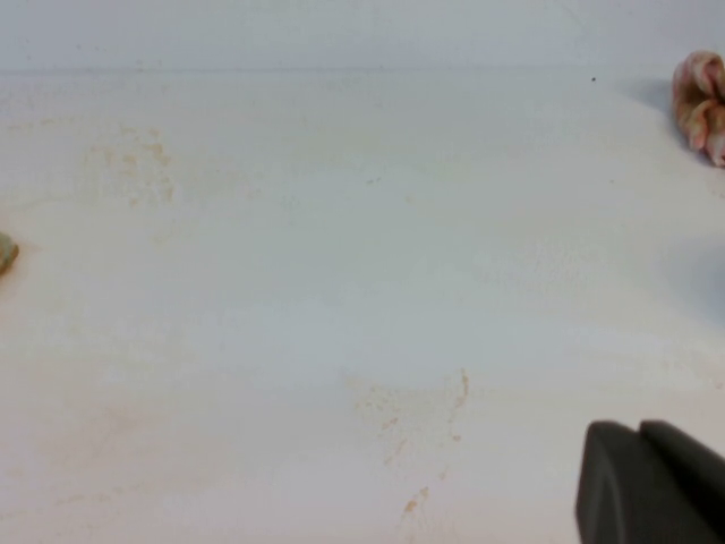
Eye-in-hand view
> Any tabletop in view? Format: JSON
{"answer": true}
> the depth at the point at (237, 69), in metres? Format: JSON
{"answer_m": 0.440}
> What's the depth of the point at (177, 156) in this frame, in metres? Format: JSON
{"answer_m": 0.368}
